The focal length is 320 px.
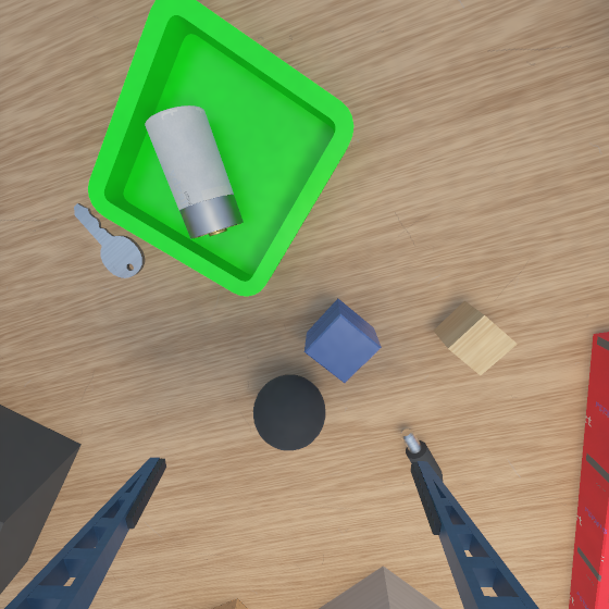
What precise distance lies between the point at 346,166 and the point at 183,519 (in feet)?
0.86

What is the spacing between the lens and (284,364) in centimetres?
19.3

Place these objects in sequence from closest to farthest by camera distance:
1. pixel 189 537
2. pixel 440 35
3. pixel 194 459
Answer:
pixel 440 35, pixel 194 459, pixel 189 537

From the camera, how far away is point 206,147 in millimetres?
137

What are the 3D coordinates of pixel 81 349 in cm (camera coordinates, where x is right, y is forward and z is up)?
(-13.6, 19.8, -2.7)

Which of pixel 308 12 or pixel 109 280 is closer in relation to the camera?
pixel 308 12

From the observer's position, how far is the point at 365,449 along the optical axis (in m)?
0.21

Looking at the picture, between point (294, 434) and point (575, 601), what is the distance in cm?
25.7

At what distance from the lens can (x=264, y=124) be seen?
151 mm

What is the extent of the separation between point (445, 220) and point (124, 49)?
0.558 feet

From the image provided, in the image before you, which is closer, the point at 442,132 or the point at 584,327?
the point at 442,132

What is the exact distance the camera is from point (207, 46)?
14.3 cm

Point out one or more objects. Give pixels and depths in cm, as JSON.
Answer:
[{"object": "ball", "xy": [289, 412], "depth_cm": 16.0}, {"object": "tray", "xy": [250, 135], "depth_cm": 15.3}, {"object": "plug", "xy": [419, 450], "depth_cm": 19.4}, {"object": "battery", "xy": [194, 170], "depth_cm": 13.5}, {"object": "cube", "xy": [342, 340], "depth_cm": 15.7}, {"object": "key", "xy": [112, 246], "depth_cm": 17.4}]

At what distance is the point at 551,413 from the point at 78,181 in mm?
294

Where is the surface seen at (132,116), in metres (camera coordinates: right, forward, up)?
(-0.074, 0.140, 0.081)

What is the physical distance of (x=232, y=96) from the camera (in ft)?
0.49

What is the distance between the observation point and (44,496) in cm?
20.5

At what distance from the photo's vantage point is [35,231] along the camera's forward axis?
0.18m
